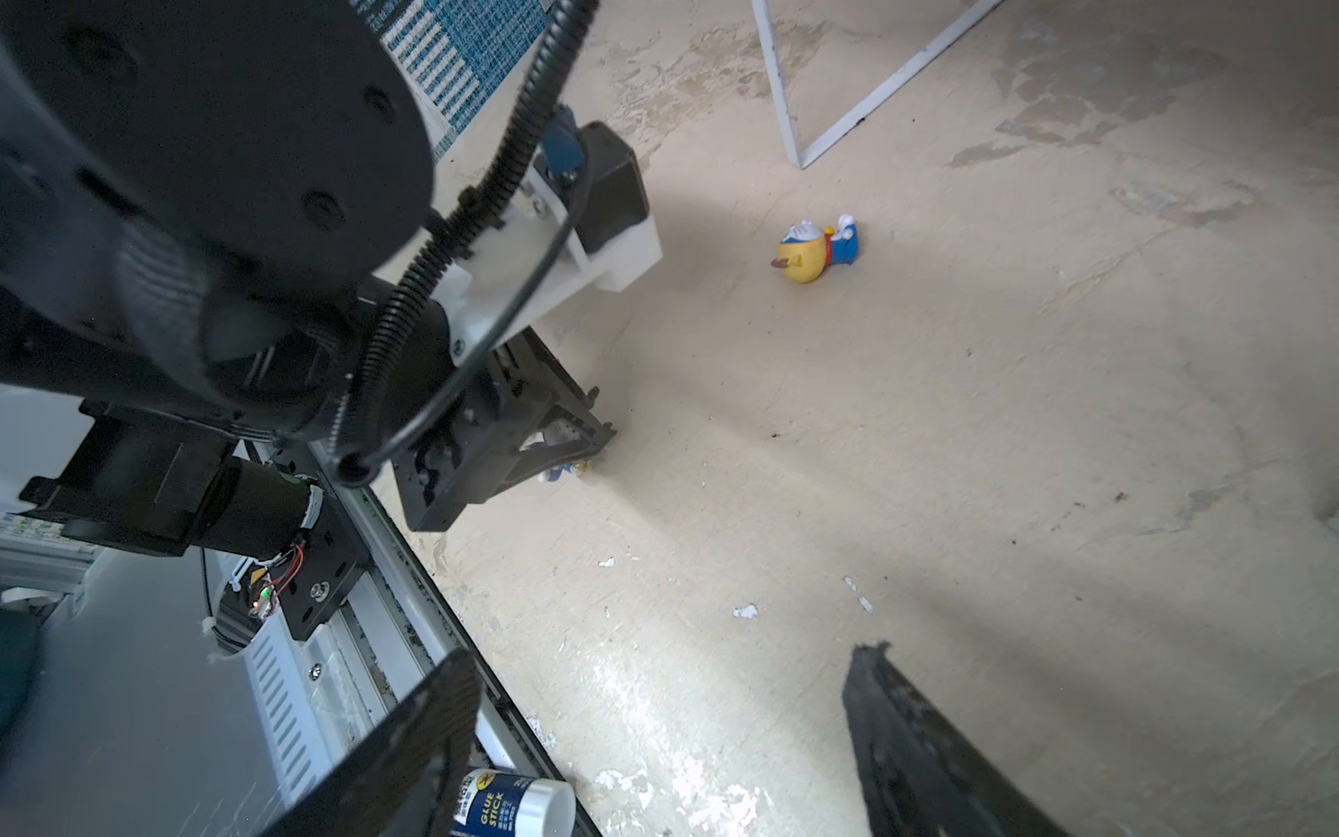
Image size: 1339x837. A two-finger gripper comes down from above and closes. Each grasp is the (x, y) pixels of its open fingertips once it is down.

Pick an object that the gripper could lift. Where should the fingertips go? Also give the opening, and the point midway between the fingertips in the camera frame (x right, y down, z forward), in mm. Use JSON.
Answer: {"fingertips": [[761, 267], [867, 278]], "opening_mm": 62, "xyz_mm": [85, -74, 269]}

